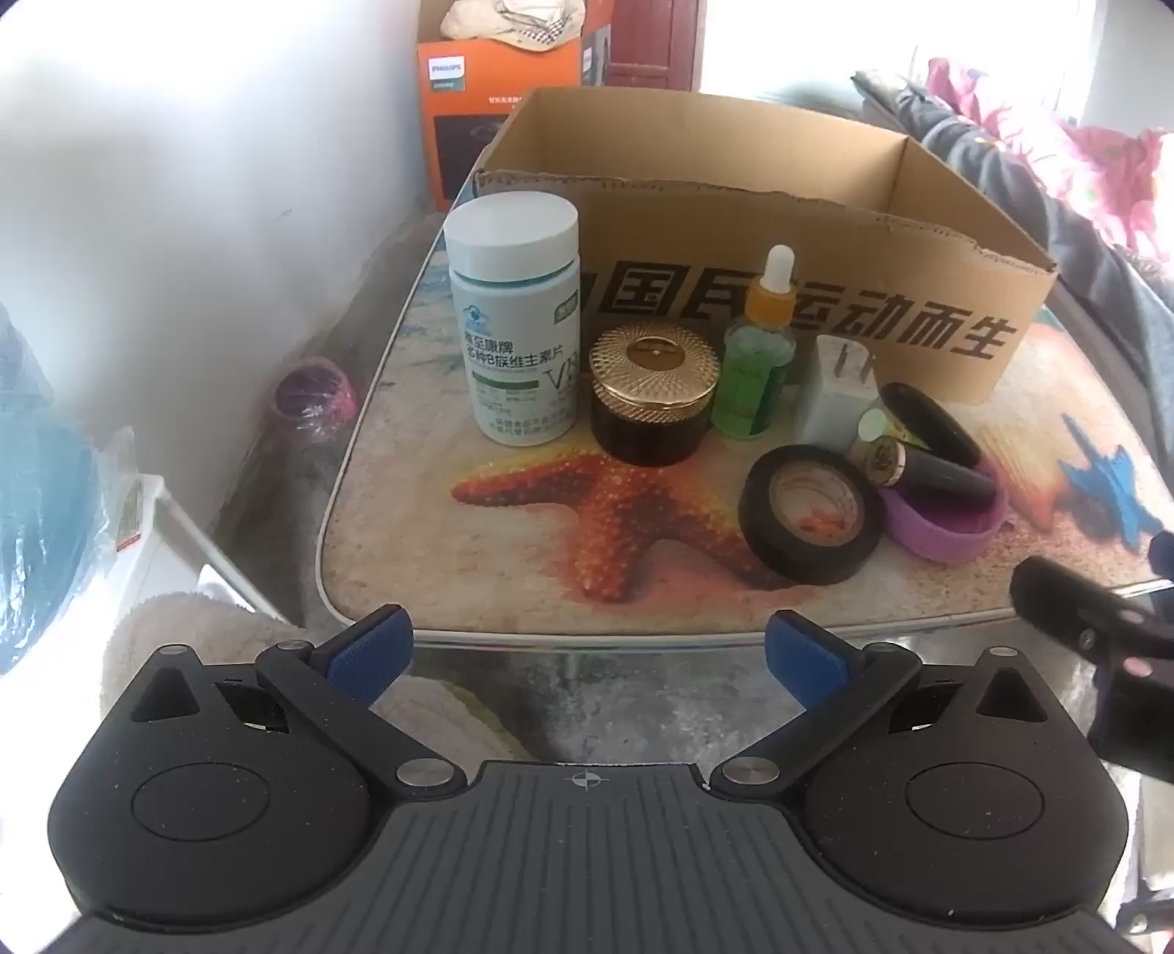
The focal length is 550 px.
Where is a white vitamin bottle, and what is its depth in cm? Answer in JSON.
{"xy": [514, 323], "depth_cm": 19.6}
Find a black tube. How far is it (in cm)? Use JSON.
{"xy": [932, 471], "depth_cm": 19.6}
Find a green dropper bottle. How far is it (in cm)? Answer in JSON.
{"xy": [759, 353], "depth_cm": 21.9}
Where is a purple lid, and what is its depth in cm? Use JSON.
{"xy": [947, 528], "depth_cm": 20.2}
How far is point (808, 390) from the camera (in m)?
0.238
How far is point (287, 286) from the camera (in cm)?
88.5
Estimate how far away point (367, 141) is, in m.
1.027
